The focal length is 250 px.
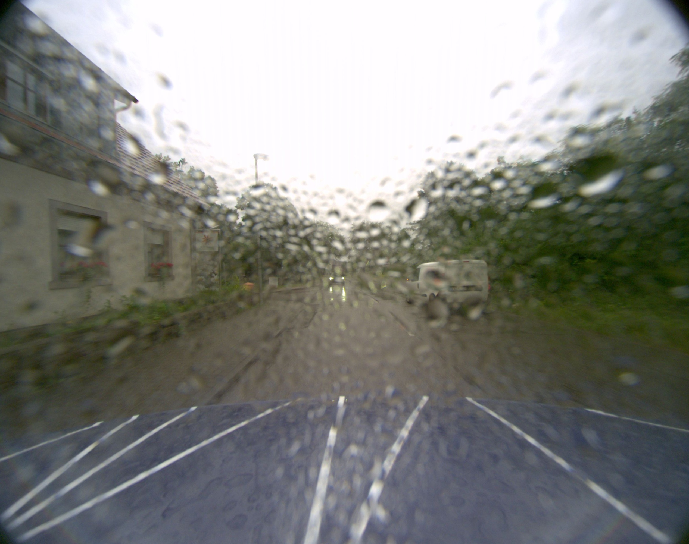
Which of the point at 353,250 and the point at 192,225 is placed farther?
the point at 353,250

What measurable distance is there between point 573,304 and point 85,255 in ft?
41.6

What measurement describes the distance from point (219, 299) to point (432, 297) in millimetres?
7384

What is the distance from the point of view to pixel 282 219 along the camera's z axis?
35.8 metres

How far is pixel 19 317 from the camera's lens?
14.9 ft

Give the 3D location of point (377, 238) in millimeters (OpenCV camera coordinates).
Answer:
(7843, -7759, 58409)

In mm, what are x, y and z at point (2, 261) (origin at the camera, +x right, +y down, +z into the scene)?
(-6050, -190, 4339)

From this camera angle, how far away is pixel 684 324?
4.23m

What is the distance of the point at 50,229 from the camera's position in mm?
5030

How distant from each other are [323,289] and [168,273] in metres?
13.8

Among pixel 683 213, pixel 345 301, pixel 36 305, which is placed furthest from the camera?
pixel 345 301

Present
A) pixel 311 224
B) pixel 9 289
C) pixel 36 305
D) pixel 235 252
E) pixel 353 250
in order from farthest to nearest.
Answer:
pixel 353 250 → pixel 311 224 → pixel 235 252 → pixel 36 305 → pixel 9 289

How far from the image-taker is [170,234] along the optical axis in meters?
8.62

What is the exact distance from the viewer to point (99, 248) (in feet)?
19.9

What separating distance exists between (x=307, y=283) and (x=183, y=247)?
19.4 m

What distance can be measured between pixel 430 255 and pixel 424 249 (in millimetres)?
2171

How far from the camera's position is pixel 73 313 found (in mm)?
5462

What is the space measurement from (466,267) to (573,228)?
3.23m

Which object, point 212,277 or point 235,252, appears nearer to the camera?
point 212,277

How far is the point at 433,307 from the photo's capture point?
330 inches

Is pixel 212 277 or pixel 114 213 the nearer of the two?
pixel 114 213

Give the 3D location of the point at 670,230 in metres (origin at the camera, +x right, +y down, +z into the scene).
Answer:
(9.35, -1.19, 7.16)

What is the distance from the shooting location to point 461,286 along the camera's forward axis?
7.81 metres
